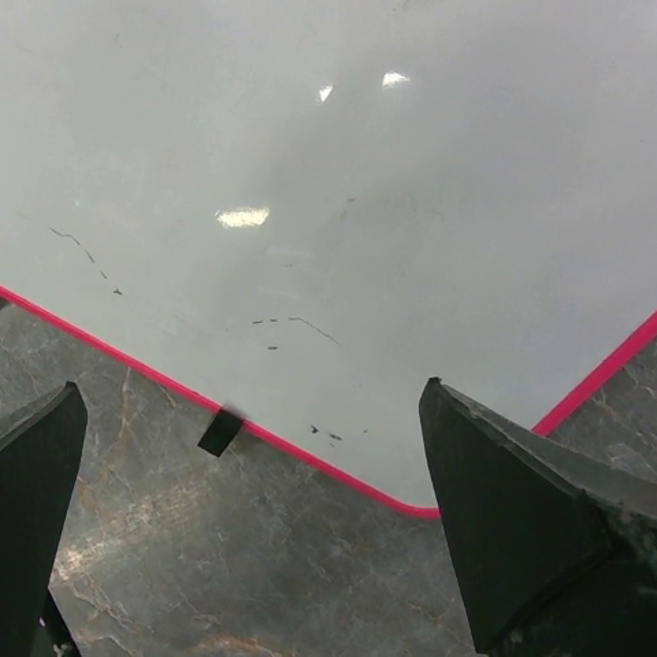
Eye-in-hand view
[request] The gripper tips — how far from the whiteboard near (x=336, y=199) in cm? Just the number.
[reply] 9.1
